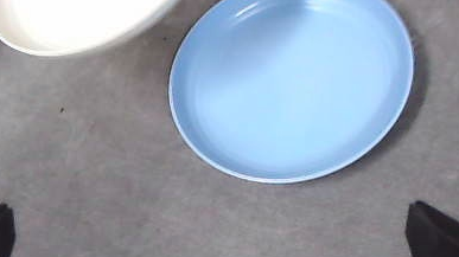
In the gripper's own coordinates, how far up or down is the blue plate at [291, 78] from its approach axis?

Down by 81 mm

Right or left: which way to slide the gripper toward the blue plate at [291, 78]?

Right

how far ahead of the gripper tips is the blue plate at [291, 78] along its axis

~321 mm

